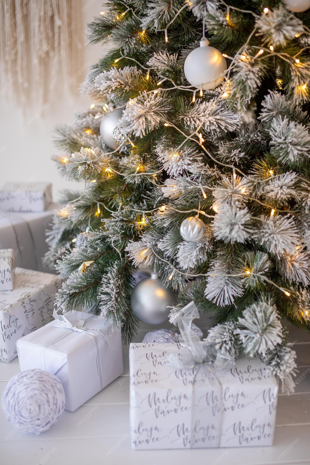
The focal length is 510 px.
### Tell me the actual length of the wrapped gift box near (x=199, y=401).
Around 10.1 inches

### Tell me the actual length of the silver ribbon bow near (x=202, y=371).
Around 10.5 inches

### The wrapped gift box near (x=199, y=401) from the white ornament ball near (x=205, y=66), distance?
Around 23.3 inches

